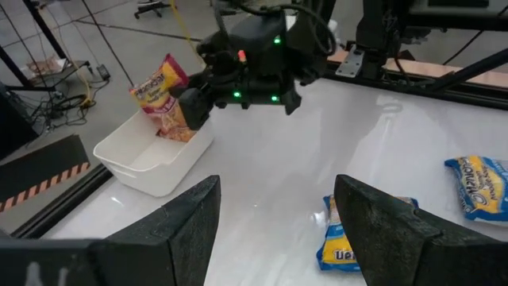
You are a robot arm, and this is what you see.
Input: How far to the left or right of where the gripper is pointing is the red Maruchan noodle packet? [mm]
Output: 191 millimetres left.
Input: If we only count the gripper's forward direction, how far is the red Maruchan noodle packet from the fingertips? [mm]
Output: 378 millimetres.
